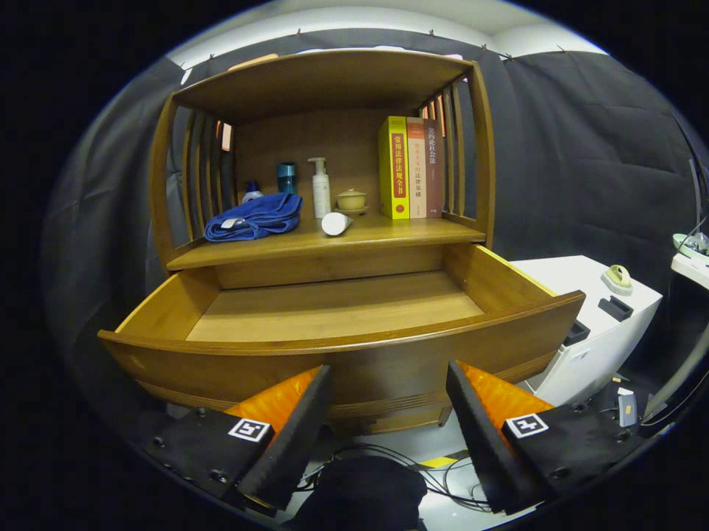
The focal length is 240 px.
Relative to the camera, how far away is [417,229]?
43.2cm

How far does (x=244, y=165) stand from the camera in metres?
0.660

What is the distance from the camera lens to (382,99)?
50.8cm

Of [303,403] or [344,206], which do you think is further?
[344,206]

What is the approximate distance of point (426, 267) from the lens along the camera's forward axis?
54.3 centimetres

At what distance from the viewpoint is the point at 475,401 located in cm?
8.4

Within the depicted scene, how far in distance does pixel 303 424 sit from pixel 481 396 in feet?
0.282

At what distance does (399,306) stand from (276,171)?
0.554 meters

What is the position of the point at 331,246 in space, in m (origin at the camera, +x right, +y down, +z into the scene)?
(-0.037, -0.034, 0.376)

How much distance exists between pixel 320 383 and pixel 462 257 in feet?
1.282

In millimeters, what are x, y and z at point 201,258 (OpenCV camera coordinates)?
(-278, -17, 374)

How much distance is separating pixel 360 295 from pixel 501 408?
16.04 inches

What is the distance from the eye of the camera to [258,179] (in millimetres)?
680

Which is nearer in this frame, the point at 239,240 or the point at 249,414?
the point at 249,414

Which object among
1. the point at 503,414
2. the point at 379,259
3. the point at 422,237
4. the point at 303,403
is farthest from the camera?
the point at 379,259

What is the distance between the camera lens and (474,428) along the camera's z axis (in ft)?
0.230

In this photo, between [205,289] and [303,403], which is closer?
[303,403]

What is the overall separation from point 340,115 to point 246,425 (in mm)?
814

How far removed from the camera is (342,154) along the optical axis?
0.666 m

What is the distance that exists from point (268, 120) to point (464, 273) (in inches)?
29.65

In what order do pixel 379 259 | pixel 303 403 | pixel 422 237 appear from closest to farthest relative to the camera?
pixel 303 403 → pixel 422 237 → pixel 379 259

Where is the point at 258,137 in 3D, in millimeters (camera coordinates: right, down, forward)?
(-324, -467, 630)

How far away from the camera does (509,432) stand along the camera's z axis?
5.3 centimetres
